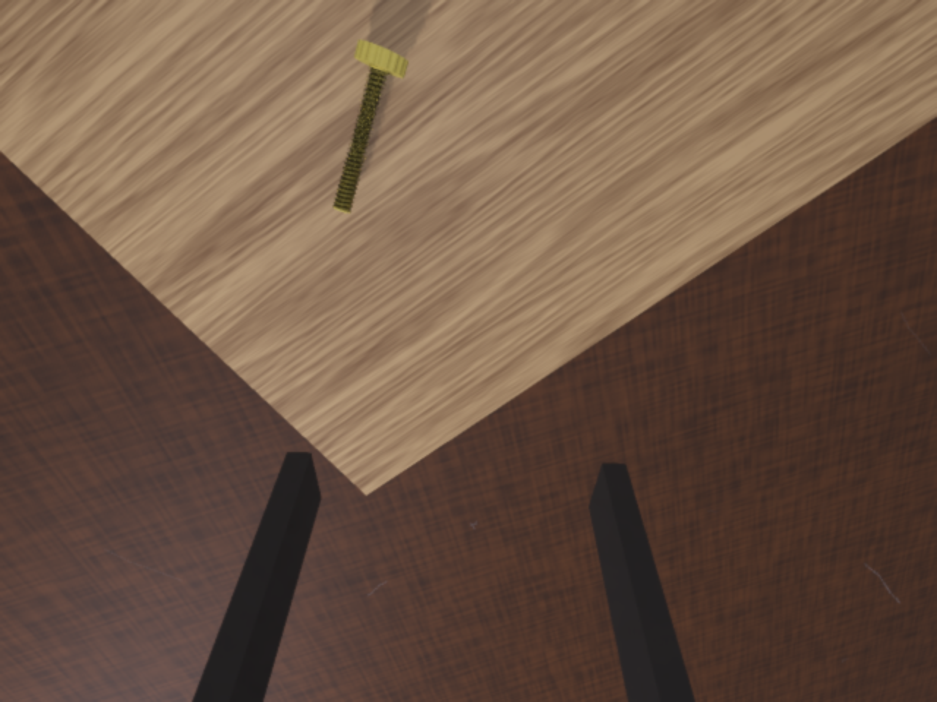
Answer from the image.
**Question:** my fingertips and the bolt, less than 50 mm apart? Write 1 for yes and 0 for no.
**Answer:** 0

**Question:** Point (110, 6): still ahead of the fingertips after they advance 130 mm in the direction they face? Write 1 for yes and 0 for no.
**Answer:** 0

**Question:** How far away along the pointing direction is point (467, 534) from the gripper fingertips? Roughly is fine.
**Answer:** Only counting the approach direction, point (467, 534) is forward of the fingertip plane by 43 mm.

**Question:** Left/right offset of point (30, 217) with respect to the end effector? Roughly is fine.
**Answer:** Measured sideways from the fingers, the position of point (30, 217) is 108 mm to the left.

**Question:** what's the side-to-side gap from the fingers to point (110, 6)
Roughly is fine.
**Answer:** I need to move sideways to line up with point (110, 6), and the move is 77 mm to the left.

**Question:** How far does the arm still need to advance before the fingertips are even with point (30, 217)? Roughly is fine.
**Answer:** In the gripper's forward direction, the gap from the tips to point (30, 217) measures 53 mm.

